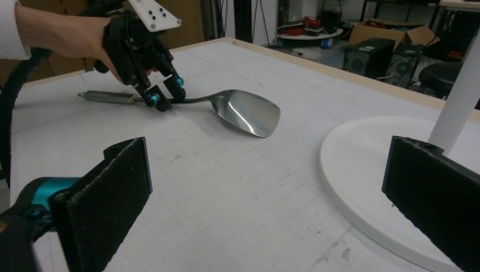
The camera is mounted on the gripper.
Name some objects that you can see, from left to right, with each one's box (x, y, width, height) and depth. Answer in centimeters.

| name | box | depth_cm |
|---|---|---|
| white round stand | [277, 28, 66, 13] | 287.0 |
| white round stand | [319, 117, 161, 155] | 26.1 |
| black computer tower | [343, 37, 52, 42] | 153.0 |
| cardboard box | [349, 19, 90, 29] | 209.8 |
| black computer tower | [385, 43, 40, 45] | 151.3 |
| black stool | [419, 62, 44, 37] | 94.8 |

